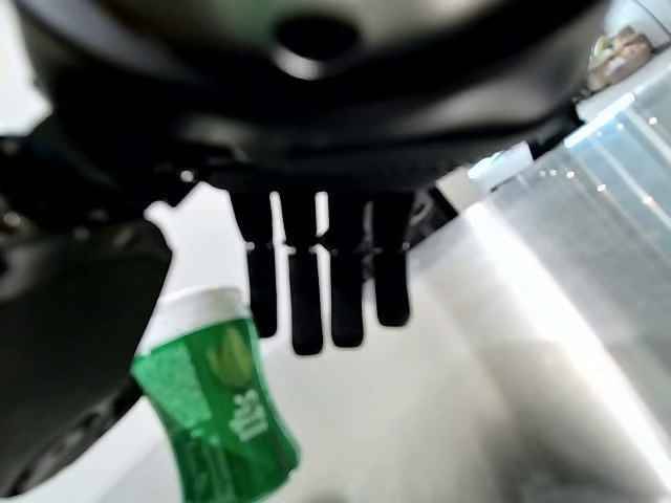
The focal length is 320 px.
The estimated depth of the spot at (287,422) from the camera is 0.237 meters.
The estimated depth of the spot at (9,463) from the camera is 0.063 meters.
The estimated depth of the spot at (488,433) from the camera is 0.116 meters.
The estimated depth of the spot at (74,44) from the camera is 0.043 meters.
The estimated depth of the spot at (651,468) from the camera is 0.092 meters.
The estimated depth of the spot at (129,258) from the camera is 0.059 meters.
